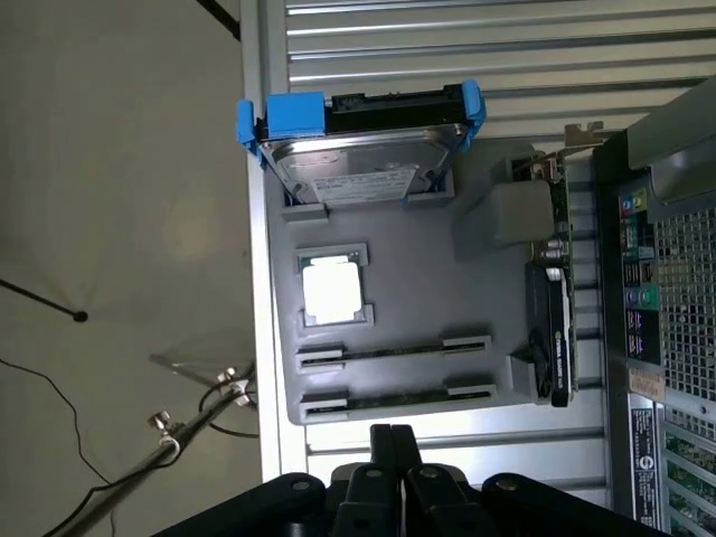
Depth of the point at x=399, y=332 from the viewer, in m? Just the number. 0.345
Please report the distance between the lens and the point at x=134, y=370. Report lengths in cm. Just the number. 120.9
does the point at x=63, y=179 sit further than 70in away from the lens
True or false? False.
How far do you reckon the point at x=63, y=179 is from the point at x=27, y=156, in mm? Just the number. 128
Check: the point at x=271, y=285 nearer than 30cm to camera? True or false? False.
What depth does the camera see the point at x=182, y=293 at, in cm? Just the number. 122.0
